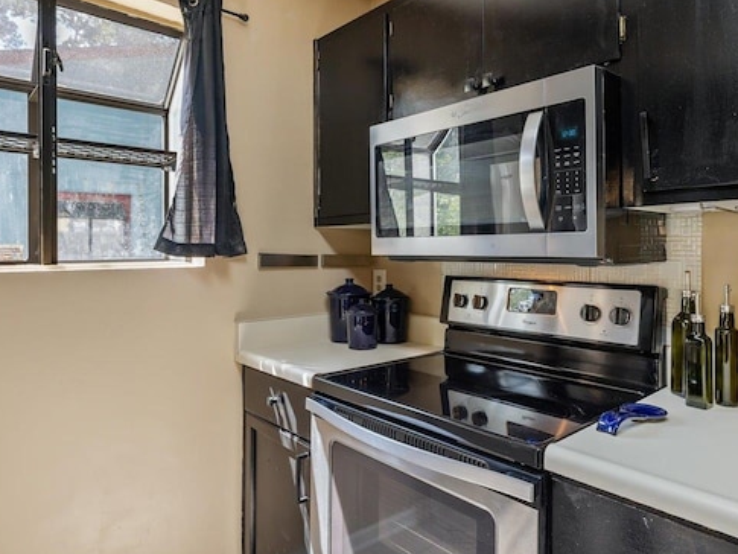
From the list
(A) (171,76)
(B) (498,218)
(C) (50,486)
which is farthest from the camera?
(A) (171,76)

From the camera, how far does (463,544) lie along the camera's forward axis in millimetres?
1191

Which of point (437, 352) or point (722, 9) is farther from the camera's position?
point (437, 352)

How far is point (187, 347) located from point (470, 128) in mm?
1258

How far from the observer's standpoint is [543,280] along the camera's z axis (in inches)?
66.1

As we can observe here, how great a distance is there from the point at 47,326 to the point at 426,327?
4.23 ft

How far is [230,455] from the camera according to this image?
2.08 metres

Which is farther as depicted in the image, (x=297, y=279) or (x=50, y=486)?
(x=297, y=279)

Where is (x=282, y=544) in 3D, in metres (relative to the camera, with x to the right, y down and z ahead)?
(-0.29, 0.91, 1.88)

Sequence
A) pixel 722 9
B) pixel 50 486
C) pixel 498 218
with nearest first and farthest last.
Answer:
1. pixel 722 9
2. pixel 498 218
3. pixel 50 486

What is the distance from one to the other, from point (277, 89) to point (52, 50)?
29.2 inches

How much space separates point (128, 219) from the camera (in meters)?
2.00

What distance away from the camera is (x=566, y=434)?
1.08 m

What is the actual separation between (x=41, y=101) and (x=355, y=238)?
4.04 feet

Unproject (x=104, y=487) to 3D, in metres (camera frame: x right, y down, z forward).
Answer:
(-0.85, 0.68, 1.82)

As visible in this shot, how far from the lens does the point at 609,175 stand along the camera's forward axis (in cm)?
120

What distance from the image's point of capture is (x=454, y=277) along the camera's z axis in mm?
1968

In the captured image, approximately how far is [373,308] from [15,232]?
3.95ft

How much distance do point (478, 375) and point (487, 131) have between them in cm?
75

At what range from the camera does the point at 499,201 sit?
1.37 m

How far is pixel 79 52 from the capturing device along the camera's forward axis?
187 centimetres

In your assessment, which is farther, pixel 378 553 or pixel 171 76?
pixel 171 76

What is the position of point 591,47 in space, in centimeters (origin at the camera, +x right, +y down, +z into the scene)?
(54, -56, 123)
